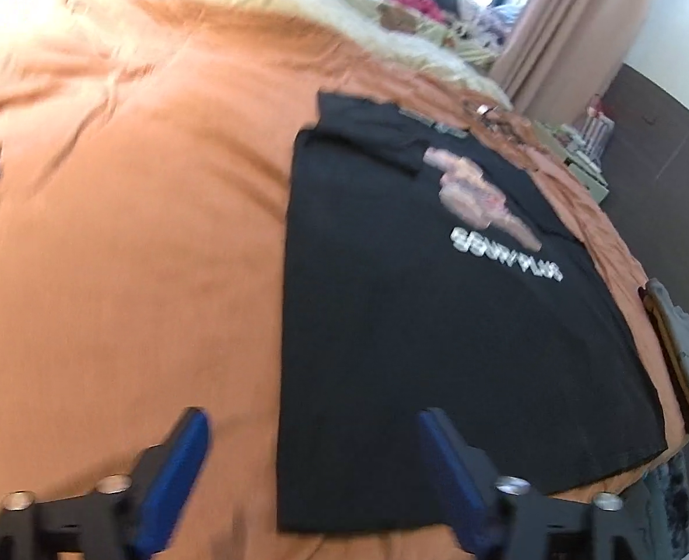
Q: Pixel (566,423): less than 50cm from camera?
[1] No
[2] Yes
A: [2]
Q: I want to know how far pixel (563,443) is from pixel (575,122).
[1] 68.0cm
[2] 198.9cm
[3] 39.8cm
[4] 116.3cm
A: [2]
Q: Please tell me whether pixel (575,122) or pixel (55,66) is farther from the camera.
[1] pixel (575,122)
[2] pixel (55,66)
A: [1]
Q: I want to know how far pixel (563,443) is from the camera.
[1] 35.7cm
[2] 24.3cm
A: [2]
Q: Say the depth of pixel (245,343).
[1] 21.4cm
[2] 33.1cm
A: [1]
